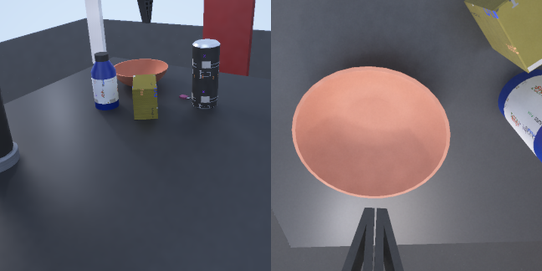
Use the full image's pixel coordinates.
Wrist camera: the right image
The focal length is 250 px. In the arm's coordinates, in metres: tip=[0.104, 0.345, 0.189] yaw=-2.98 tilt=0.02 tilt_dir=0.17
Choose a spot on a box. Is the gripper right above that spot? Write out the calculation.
Box: pixel (523, 20)
Spot straight below the gripper: (383, 88)
Error right in the picture ≈ 0.078 m
Error up in the picture ≈ 0.070 m
Picture right, in the arm's axes = (cos(yaw), sin(yaw)) = (cos(-2.98), sin(-2.98)) = (-0.987, -0.161)
Picture up, in the arm's axes = (-sin(yaw), cos(yaw)) = (0.161, -0.987)
Move = error right × picture right + error up × picture up = 0.078 × (-0.987, -0.161) + 0.070 × (0.161, -0.987) = (-0.066, -0.082) m
New position = tip + move = (0.104, 0.345) + (-0.066, -0.082) = (0.038, 0.263) m
Length of the move = √((-0.066)² + (-0.082)²) = 0.105 m
Lined up (within 0.02 m)? 0.105 ≥ 0.02, so no
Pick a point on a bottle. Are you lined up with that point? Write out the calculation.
Bottle: pixel (540, 115)
Spot straight below the gripper: (383, 88)
Error right in the picture ≈ 0.113 m
Error up in the picture ≈ 0.008 m (as if seen from straight overhead; perspective puts the point's pixel below the landing spot)
Picture right, in the arm's axes = (cos(yaw), sin(yaw)) = (cos(-2.98), sin(-2.98)) = (-0.987, -0.161)
Picture up, in the arm's axes = (-sin(yaw), cos(yaw)) = (0.161, -0.987)
Move = error right × picture right + error up × picture up = 0.113 × (-0.987, -0.161) + 0.008 × (0.161, -0.987) = (-0.110, -0.026) m
New position = tip + move = (0.104, 0.345) + (-0.110, -0.026) = (-0.006, 0.319) m
Length of the move = √((-0.110)² + (-0.026)²) = 0.113 m
Lined up (within 0.02 m)? 0.113 ≥ 0.02, so no
